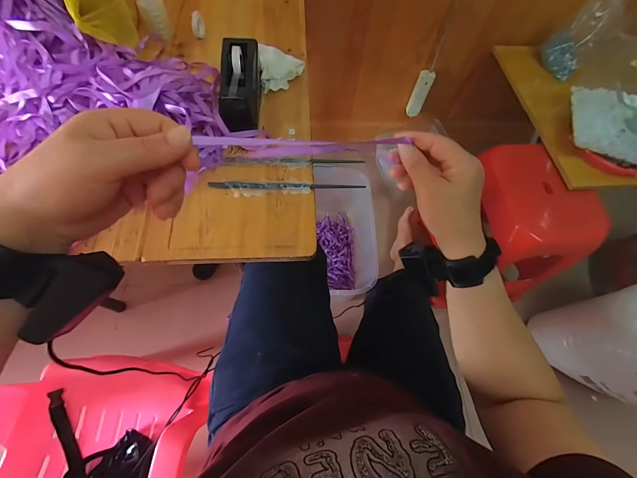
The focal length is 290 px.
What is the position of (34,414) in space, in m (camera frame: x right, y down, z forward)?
(-0.648, 0.399, 0.661)

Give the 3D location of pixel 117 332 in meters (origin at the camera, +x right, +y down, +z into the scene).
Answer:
(-0.724, 0.337, 1.047)

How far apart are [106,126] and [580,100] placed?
1124 mm

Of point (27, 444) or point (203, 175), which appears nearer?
point (203, 175)

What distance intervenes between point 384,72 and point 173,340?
51.42 inches

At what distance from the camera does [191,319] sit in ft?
3.653

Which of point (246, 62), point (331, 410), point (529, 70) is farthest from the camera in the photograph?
point (529, 70)

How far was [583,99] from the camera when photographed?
31.93 inches

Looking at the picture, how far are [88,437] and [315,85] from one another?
1.270 meters

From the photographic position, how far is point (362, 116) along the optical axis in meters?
1.304

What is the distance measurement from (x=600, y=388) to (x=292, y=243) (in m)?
1.147

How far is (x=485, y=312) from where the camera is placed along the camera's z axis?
34.3 centimetres

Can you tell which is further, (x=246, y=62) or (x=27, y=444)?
(x=27, y=444)

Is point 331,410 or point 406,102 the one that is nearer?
point 331,410

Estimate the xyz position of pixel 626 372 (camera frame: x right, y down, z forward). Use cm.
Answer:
(85.1, 36.7, 80.1)

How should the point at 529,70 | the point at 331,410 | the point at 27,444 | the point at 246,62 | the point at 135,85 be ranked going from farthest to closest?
the point at 529,70
the point at 27,444
the point at 246,62
the point at 135,85
the point at 331,410

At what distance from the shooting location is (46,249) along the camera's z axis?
0.644 feet

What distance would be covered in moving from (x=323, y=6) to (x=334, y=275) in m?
0.907

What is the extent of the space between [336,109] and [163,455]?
4.084ft

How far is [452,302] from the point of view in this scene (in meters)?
0.364

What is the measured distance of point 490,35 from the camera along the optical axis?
1034 mm

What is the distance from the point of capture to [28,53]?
437 millimetres

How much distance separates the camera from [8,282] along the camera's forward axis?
0.583ft
